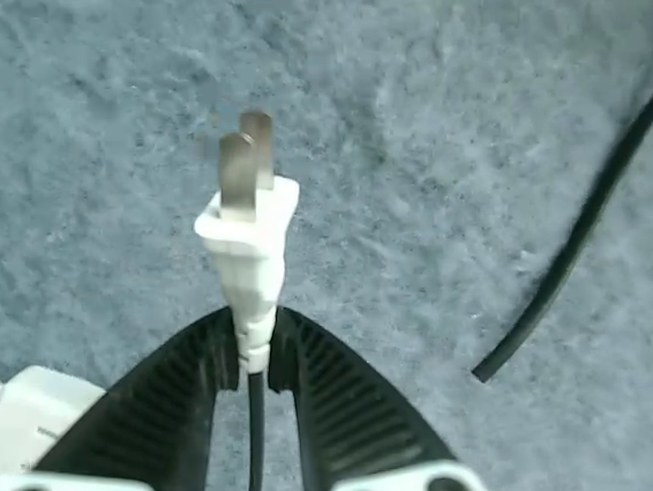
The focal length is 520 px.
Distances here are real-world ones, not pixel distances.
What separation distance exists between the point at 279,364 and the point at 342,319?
0.064 m

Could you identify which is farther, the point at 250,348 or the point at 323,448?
the point at 250,348

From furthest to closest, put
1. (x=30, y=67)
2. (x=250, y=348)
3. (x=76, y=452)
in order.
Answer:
(x=30, y=67) → (x=250, y=348) → (x=76, y=452)

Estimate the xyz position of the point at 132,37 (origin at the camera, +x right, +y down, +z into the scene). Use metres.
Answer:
(-0.066, -0.070, 0.173)

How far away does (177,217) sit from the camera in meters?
0.177

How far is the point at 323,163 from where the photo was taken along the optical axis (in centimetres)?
18.2

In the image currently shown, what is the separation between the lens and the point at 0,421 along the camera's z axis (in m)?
0.162

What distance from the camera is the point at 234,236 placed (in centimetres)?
9.0

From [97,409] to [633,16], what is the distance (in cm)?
21.6

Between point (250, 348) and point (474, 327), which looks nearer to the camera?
point (250, 348)

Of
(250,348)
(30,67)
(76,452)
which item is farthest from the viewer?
(30,67)

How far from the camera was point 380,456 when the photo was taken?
83 millimetres

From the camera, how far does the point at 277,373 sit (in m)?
0.123

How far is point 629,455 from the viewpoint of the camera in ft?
0.660

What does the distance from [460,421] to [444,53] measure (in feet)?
0.429

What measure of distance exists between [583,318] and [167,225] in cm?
15.2

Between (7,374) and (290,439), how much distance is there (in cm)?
9.7

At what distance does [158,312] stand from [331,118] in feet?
0.295

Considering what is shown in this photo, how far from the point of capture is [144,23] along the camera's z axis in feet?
0.570

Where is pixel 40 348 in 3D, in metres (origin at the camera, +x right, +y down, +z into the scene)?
(-0.096, 0.034, 0.173)

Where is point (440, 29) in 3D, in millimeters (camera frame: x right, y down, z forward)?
(40, -77, 187)

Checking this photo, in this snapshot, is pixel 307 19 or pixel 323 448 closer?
pixel 323 448

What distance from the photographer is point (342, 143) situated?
0.601 feet
